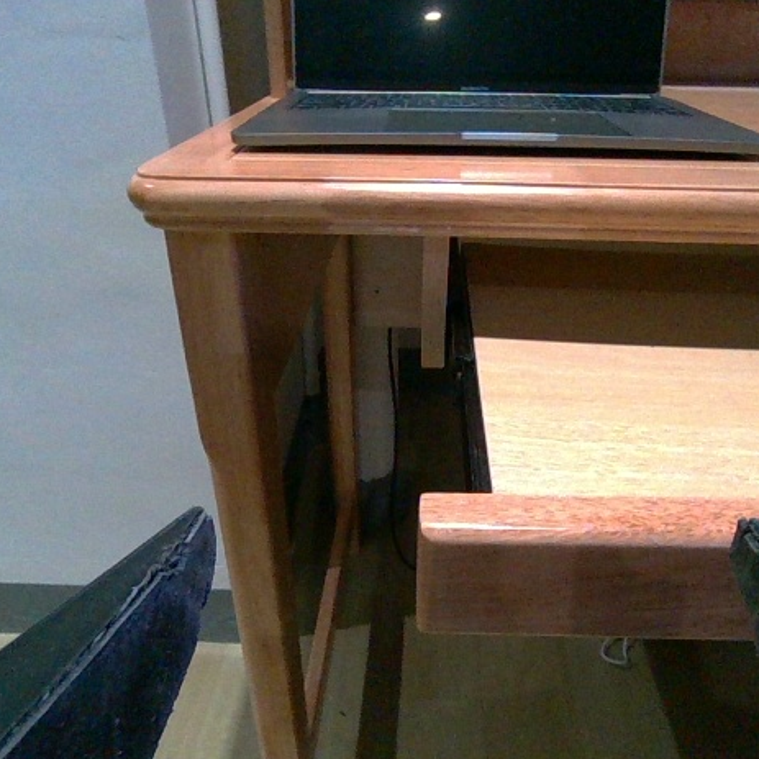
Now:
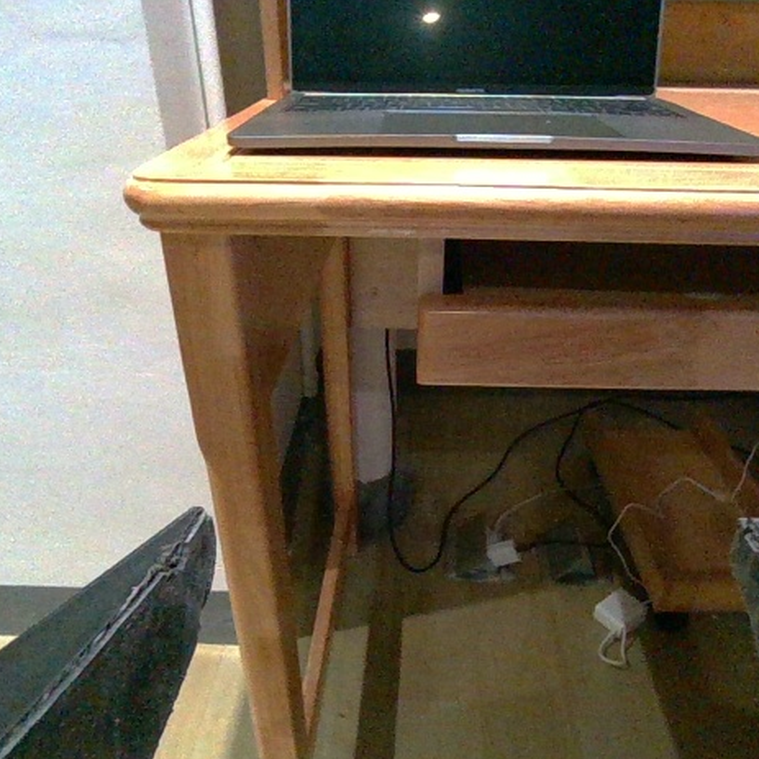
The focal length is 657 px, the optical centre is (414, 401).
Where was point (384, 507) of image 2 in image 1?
[386, 505]
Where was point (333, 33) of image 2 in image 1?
[337, 31]
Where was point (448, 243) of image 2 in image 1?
[453, 242]
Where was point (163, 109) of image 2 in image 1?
[166, 106]
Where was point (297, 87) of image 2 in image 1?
[301, 85]
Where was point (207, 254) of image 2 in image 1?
[211, 252]
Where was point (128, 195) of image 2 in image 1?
[133, 193]
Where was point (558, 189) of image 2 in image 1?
[563, 187]
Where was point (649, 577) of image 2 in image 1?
hidden
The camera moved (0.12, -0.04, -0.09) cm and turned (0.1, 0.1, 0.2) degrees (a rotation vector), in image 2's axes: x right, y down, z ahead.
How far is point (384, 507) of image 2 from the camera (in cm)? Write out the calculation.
In image 1: (386, 505)
Lens distortion: small
Corrected for the turn = (386, 505) rotated by (-0.1, -0.1, -0.2) degrees = (385, 506)
Parallax in x = 385 - 384 = 1 px, too small to triangulate
Depth by eye ≈ 111.9 cm
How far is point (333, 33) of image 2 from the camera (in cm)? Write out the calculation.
In image 1: (337, 31)
Lens distortion: small
Corrected for the turn = (337, 31) rotated by (-0.1, -0.1, -0.2) degrees = (335, 33)
Parallax in x = 335 - 333 = 2 px, too small to triangulate
Depth by eye ≈ 51.1 cm
